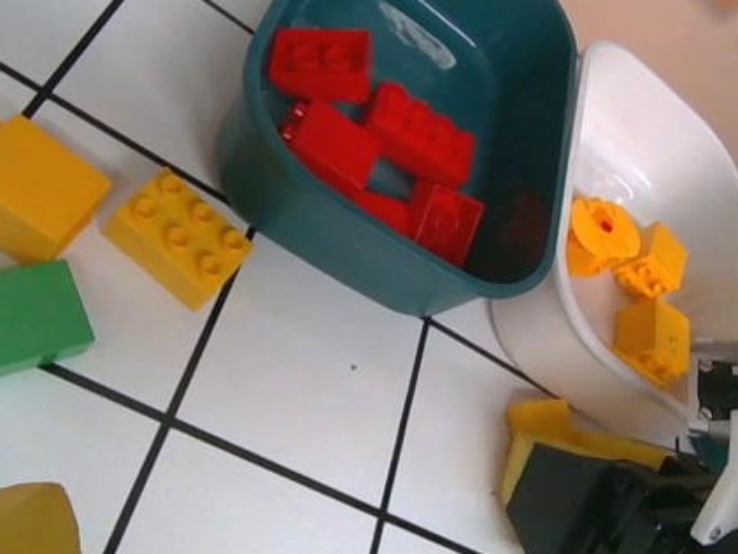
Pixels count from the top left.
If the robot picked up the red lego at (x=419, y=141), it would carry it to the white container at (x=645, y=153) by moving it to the right in the frame.
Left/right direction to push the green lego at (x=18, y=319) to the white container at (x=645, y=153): right.
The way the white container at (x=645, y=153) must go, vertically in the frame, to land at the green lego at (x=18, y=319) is down.
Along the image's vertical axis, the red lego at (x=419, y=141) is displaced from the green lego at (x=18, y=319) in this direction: up.
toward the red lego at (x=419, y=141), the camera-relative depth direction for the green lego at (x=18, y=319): farther
